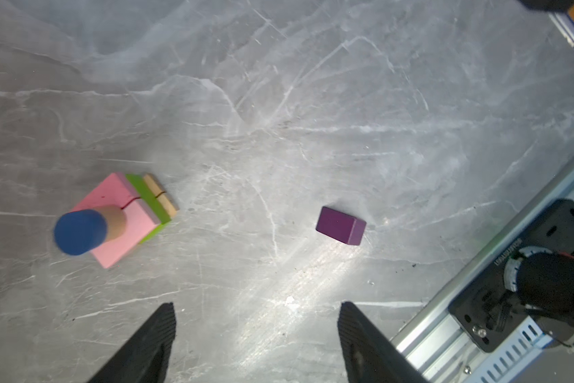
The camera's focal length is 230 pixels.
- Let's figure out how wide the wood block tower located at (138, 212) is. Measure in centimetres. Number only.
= 6.2
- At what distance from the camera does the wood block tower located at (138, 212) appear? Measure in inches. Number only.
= 8.3
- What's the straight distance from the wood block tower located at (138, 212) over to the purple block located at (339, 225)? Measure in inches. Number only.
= 8.3
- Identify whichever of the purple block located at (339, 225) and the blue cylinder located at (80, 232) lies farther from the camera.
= purple block
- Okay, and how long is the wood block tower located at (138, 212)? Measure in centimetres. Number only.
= 10.6
